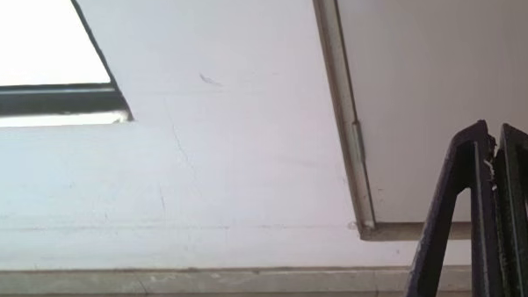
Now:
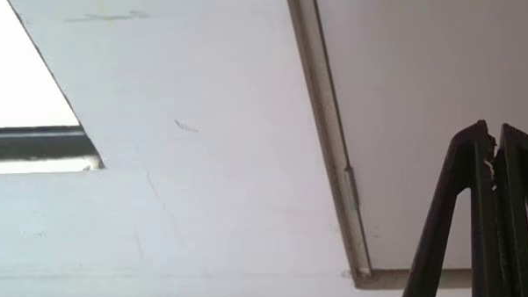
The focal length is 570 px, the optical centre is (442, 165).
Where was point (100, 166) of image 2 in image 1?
[129, 119]
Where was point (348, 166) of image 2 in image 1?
[355, 120]
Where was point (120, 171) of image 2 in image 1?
[148, 124]
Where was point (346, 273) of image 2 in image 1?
[352, 224]
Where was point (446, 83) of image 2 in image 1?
[446, 41]
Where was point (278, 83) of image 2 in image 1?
[294, 39]
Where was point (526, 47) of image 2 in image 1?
[518, 7]
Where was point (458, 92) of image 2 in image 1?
[456, 50]
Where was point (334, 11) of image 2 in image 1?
out of view
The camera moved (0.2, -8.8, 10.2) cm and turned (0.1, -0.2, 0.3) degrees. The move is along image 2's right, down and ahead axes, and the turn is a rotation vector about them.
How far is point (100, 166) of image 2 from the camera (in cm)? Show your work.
In image 1: (129, 119)
Lens distortion: small
Corrected for the turn = (129, 119) rotated by (-0.1, 0.2, -0.3) degrees = (131, 122)
Shift in y = 122 - 166 = -44 px
Pixels from centre = 122 - 165 = -43 px
Depth = (focal length * move down - pixels from centre * move ahead) / shift = (570 * (-8.8) - (-43) * 10.2) / (-44) = (-5016 - (-438.6)) / (-44) = -4577.4 / (-44) = 104.0 cm
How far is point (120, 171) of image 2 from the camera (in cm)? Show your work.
In image 1: (148, 124)
Lens distortion: small
Corrected for the turn = (148, 124) rotated by (-0.1, 0.2, -0.3) degrees = (150, 127)
Shift in y = 127 - 171 = -44 px
Pixels from centre = 127 - 165 = -38 px
Depth = (focal length * move down - pixels from centre * move ahead) / shift = (570 * (-8.8) - (-38) * 10.2) / (-44) = (-5016 - (-387.6)) / (-44) = -4628.4 / (-44) = 105.2 cm
